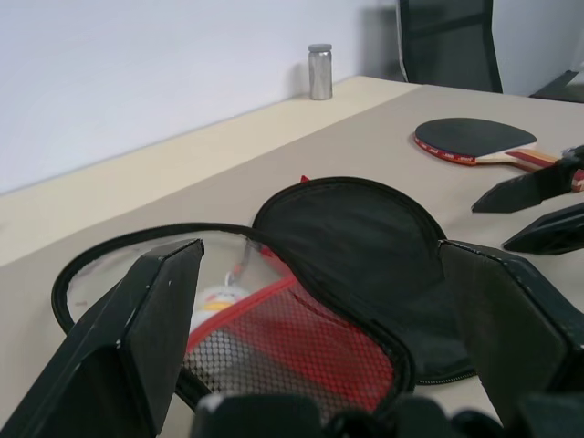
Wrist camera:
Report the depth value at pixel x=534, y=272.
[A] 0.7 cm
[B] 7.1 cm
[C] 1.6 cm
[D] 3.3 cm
B
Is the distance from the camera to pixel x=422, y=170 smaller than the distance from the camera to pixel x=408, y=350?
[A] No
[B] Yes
A
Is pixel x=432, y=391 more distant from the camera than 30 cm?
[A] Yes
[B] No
B
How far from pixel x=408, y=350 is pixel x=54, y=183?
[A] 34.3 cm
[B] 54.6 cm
B
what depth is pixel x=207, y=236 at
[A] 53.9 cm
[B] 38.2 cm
B
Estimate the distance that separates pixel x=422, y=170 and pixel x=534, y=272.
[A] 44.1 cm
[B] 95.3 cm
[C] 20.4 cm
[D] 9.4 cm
A
